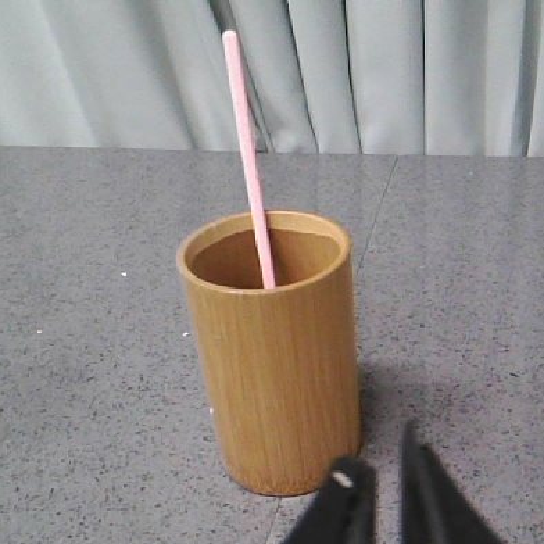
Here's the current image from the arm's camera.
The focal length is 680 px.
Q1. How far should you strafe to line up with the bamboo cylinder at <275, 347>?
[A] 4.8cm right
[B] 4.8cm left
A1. B

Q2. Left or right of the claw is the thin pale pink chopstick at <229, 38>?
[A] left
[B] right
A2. A

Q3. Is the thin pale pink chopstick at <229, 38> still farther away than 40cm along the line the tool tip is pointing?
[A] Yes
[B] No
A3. B

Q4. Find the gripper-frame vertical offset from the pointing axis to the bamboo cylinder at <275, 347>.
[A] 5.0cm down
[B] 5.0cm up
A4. A

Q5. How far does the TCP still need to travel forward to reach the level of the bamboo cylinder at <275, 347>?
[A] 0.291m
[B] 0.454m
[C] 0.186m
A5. C

